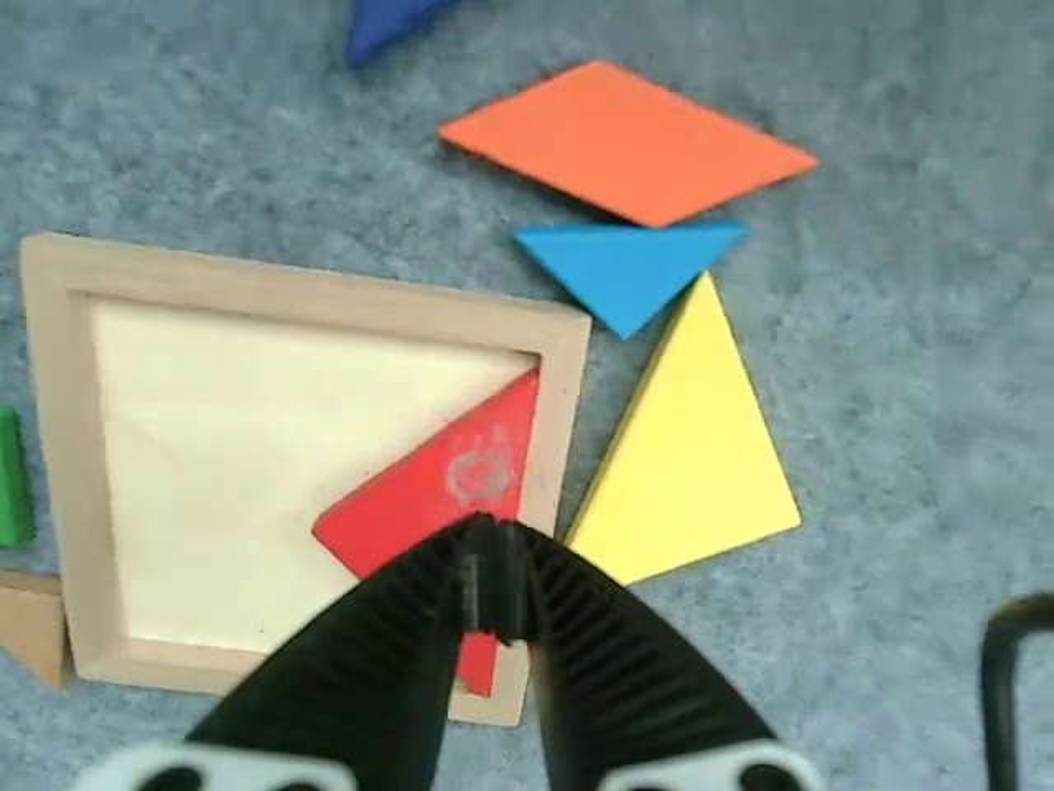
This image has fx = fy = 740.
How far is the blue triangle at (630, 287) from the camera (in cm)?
15.9
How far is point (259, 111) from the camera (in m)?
0.15
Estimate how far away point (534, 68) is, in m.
0.15
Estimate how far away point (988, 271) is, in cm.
16.4
